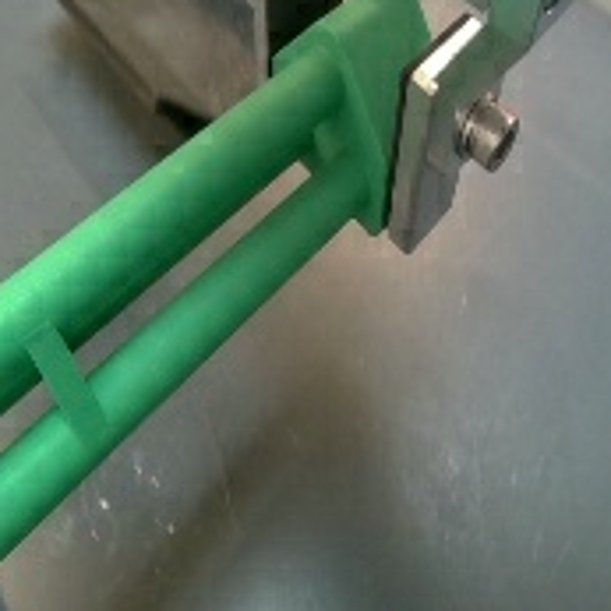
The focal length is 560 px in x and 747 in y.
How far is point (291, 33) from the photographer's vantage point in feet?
0.445

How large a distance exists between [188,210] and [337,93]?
3.9 cm

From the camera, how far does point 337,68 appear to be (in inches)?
4.63

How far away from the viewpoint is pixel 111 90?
0.898ft

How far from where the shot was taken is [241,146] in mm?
109

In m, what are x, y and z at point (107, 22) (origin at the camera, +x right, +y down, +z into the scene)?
(-0.093, -0.100, 0.255)

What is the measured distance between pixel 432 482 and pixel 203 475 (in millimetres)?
76

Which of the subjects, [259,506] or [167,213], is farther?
[259,506]

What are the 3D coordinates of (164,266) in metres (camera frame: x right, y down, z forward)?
(-0.026, -0.006, 0.104)

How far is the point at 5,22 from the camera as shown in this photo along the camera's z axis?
302 mm

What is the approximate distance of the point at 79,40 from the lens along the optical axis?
292 millimetres

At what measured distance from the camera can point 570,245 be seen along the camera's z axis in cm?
21.9

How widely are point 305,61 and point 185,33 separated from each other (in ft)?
0.601

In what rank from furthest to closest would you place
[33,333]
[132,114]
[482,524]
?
[132,114] > [482,524] > [33,333]

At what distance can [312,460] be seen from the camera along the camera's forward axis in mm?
189

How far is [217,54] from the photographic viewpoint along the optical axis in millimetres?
269

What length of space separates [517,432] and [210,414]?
0.106 m

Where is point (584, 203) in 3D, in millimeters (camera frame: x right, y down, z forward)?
(117, -32, 228)

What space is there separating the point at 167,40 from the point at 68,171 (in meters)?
0.071

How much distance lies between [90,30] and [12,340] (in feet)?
0.595

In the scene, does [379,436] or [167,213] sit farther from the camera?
[379,436]

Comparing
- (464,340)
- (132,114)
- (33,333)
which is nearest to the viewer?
(33,333)

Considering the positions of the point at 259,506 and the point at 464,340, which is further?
the point at 464,340
